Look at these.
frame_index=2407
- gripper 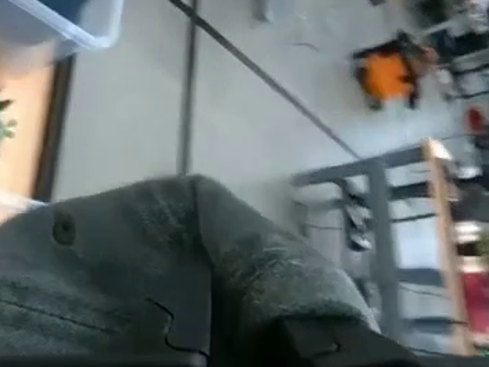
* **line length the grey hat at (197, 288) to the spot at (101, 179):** 1.69m
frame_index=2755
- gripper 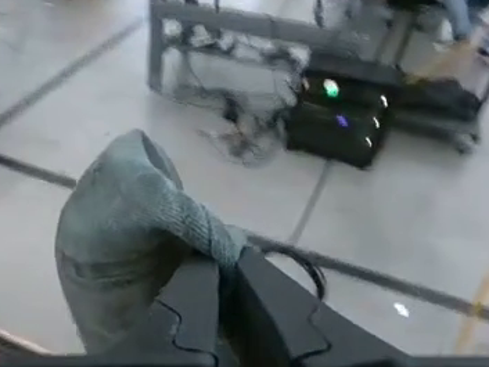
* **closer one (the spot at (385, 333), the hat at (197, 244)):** The hat at (197, 244)
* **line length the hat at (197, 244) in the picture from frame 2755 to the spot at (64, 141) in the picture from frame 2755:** 2.46m
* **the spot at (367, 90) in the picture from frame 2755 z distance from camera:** 2.33m
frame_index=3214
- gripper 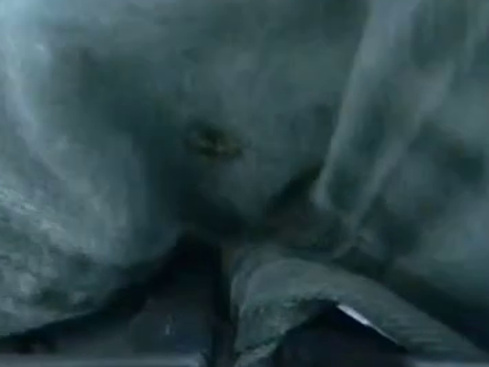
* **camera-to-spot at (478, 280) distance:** 0.10m
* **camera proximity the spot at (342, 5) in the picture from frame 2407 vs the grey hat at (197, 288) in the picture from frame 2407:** The grey hat at (197, 288) in the picture from frame 2407
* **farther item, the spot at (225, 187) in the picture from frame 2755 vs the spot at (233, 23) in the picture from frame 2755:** The spot at (233, 23) in the picture from frame 2755
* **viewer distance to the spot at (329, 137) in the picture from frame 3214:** 0.09m
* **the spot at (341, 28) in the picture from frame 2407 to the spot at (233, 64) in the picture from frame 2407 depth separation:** 1.78m
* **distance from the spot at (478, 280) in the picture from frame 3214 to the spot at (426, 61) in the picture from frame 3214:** 0.05m
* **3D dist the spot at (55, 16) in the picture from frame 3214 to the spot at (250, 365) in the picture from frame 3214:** 0.07m
